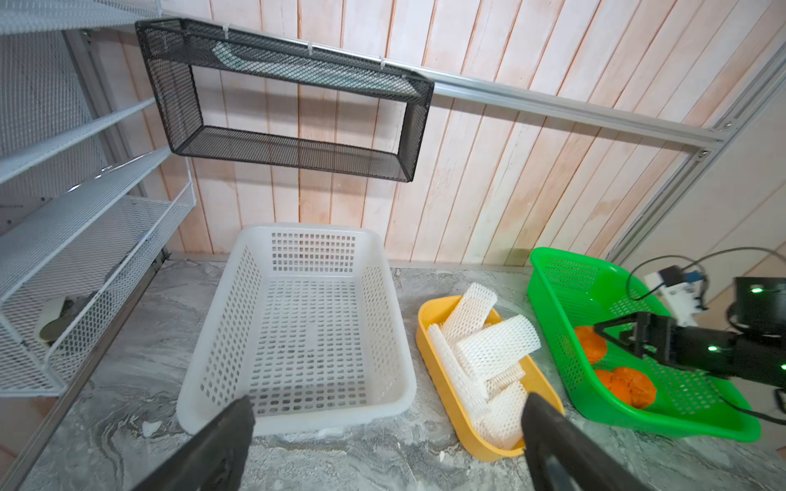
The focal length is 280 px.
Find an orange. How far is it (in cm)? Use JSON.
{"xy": [593, 343], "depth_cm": 49.9}
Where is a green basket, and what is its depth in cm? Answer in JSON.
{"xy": [577, 285], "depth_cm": 67.7}
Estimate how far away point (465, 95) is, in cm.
46.6
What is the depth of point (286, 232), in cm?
51.0
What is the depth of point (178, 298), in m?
0.494
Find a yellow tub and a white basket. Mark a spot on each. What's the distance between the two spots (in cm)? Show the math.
Yellow tub: at (435, 311), depth ≈ 51.6 cm
White basket: at (301, 343), depth ≈ 46.6 cm
Offset across the image ≈ 23.9 cm
Depth offset = 51.6 − 46.6 = 5.0 cm
Total distance = √(offset across the image² + depth offset²) = √(23.9² + 5.0²) = 24.4 cm
